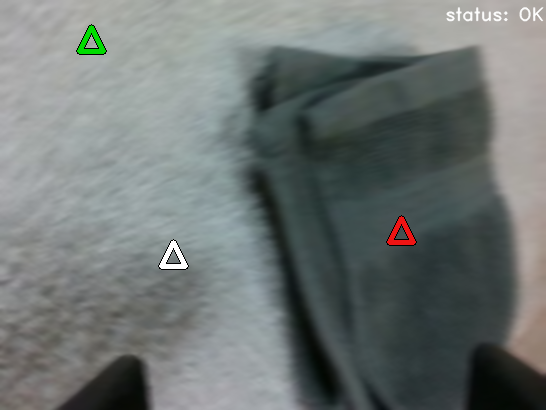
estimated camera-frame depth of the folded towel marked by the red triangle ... 0.16 m
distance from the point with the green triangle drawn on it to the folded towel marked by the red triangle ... 0.10 m
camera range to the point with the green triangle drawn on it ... 0.14 m
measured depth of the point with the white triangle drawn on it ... 0.15 m
